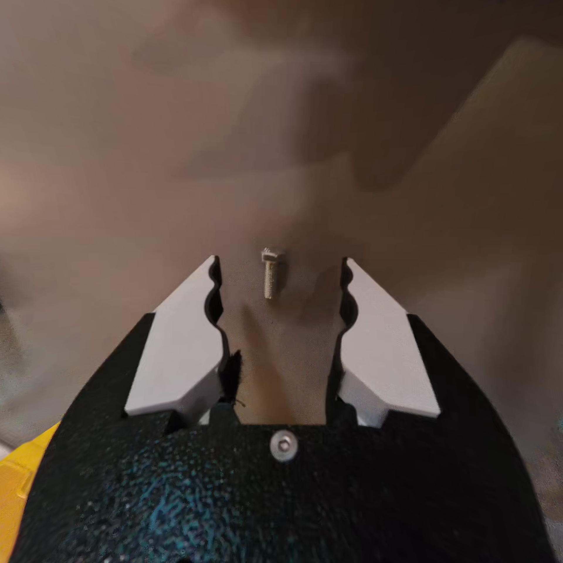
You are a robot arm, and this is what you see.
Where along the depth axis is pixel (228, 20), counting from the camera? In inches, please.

5.4 inches

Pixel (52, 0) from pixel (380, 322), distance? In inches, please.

10.9 inches

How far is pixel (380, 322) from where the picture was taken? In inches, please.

3.4 inches

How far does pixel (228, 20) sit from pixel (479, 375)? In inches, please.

11.1 inches

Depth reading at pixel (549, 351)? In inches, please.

6.2 inches

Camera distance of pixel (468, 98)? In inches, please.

5.0 inches

